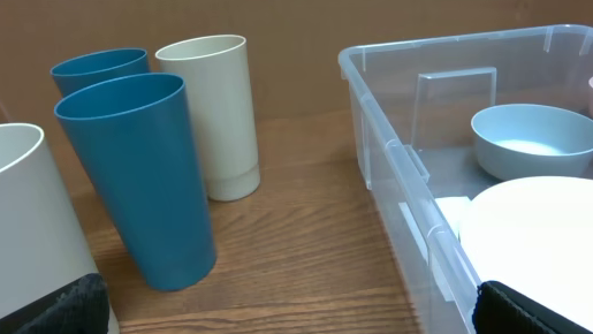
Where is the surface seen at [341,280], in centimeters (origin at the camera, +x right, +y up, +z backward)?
(3.7, -9.4, -31.3)

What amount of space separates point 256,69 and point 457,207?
14.22 inches

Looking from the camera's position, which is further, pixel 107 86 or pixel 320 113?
pixel 320 113

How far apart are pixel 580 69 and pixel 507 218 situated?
0.749 feet

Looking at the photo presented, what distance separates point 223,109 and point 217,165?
0.212 feet

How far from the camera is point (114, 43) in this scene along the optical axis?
546mm

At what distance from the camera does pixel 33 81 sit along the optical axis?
569 mm

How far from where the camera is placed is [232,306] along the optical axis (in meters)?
0.30

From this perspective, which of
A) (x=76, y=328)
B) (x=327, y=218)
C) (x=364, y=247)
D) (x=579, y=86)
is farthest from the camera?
(x=579, y=86)

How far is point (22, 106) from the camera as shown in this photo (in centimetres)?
58.9

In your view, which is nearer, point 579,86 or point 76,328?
point 76,328

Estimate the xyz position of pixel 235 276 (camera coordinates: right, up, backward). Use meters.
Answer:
(-0.053, -0.096, -0.328)

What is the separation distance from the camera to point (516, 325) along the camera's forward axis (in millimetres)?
79

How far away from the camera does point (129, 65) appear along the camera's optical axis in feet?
1.13

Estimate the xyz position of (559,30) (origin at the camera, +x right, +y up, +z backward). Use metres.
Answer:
(0.293, 0.152, -0.412)

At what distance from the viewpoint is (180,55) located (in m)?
0.39

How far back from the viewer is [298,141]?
1.776 ft

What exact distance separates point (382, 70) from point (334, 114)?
7.17 inches

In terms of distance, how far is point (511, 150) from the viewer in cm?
35.5

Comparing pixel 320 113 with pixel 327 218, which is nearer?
pixel 327 218

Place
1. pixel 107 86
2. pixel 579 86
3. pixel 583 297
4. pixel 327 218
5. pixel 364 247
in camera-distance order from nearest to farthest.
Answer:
1. pixel 583 297
2. pixel 107 86
3. pixel 364 247
4. pixel 327 218
5. pixel 579 86

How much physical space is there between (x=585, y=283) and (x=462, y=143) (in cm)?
23.5

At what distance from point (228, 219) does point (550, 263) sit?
290 millimetres
